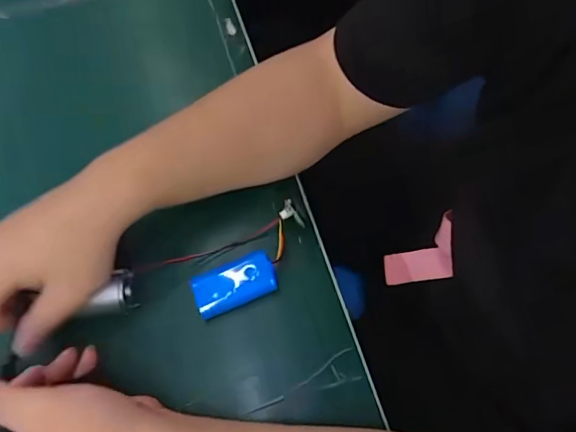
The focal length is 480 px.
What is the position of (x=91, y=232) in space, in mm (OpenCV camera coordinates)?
(-142, 12, 349)

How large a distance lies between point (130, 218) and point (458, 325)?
12.88 inches

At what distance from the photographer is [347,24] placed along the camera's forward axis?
1.261 ft

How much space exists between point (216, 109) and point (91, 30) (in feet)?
0.900

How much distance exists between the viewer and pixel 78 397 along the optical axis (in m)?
0.295

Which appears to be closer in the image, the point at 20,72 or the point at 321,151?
the point at 321,151

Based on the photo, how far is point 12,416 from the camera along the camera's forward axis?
0.937 feet

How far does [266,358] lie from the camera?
15.30 inches

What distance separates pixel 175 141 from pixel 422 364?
0.320 meters

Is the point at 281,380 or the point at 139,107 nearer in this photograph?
the point at 281,380

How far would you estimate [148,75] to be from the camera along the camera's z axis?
24.17 inches

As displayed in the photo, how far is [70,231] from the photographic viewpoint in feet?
1.124

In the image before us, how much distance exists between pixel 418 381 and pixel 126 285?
0.292 m

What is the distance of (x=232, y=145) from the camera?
383 mm

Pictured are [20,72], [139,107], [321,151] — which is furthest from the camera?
[139,107]

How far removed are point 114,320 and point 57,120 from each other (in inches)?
13.14

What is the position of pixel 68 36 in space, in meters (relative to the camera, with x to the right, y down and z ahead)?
(-0.250, -0.205, 0.550)

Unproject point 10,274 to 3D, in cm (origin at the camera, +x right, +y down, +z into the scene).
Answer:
(-18.8, 3.9, 32.8)

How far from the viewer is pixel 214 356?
0.388 metres

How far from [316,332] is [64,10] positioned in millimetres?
439

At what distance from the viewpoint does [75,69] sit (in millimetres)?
578

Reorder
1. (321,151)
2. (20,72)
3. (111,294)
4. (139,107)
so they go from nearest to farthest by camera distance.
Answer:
(111,294) → (321,151) → (20,72) → (139,107)

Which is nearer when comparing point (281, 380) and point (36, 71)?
point (281, 380)
